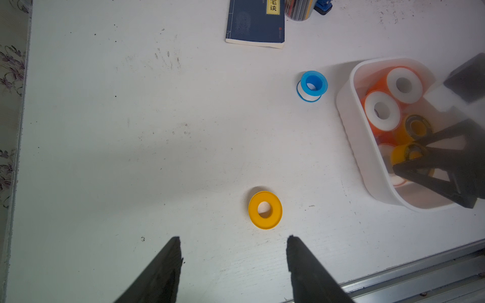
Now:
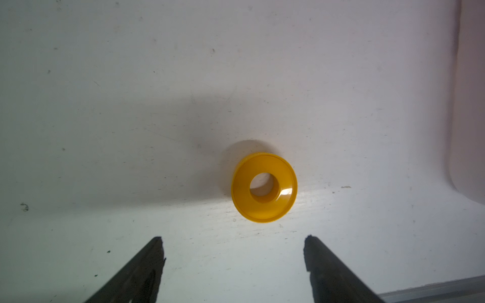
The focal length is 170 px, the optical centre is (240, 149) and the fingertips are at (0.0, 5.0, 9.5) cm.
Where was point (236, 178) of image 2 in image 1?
[250, 206]
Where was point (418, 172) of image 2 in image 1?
[350, 192]
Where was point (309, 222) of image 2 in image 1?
[295, 230]
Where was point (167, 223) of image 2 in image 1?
[216, 240]
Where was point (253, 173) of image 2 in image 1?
[258, 202]
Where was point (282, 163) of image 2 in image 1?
[272, 195]
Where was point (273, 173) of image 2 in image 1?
[269, 201]
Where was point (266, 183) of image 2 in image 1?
[266, 208]
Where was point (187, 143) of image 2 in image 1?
[223, 193]
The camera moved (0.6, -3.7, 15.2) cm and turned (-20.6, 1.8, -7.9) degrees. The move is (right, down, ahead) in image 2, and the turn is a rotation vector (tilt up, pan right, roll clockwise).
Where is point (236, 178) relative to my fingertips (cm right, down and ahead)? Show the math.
Match in image 1: (250, 206)
Lens distortion: small, but non-square pixels can throw off triangulation
Depth ≈ 13.9 cm
Right of the camera = (x − centre x) × depth / focal length = (236 − 240) × 13.9 / 170 = -0.3 cm
Down from the camera = (y − centre y) × depth / focal length = (178 − 149) × 13.9 / 170 = 2.4 cm
Offset = (right, down, depth) − fingertips = (-0.3, 2.4, 13.9) − (0.0, 5.0, 9.5) = (-0.3, -2.6, 4.4) cm
Between the fingers? no
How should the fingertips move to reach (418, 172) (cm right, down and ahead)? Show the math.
Match in image 1: (350, 192)
Lens distortion: small
With the camera's turn undone = (350, 192) rotated by (20.6, -1.8, 7.9) degrees = (336, 143)
Disparity in x = 336 − 418 = -82 px
Pixels from centre = 336 − 240 = 96 px
Depth = (focal length × move right − pixels from centre × move ahead) / disparity = (170 × 0.6 − 96 × 15.2) / (-82) = (102 − 1459.2) / (-82) = -1357.2 / (-82) = 16.6 cm
Right of the camera ≈ 17.5 cm
Down from the camera ≈ 2.1 cm
Offset = (right, down, depth) − fingertips = (17.5, 2.1, 16.6) − (0.0, 5.0, 9.5) = (17.5, -2.9, 7.1) cm
Between the fingers? no
